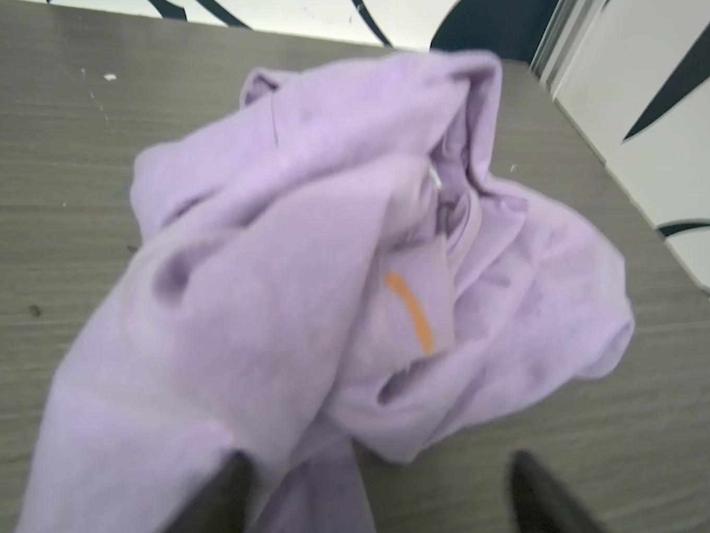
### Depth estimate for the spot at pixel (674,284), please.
approximately 21.5 cm

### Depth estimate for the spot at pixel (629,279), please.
approximately 21.4 cm

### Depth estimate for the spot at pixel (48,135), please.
approximately 23.1 cm

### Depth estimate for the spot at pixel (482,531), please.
approximately 12.7 cm

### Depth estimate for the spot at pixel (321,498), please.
approximately 12.8 cm

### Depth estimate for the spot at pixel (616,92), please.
approximately 35.0 cm

